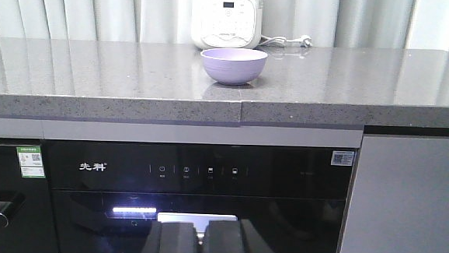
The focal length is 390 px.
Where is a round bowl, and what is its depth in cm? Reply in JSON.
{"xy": [234, 66], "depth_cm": 73.1}
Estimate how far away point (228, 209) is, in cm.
78.7
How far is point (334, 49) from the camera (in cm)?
121.2
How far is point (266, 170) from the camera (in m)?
0.749
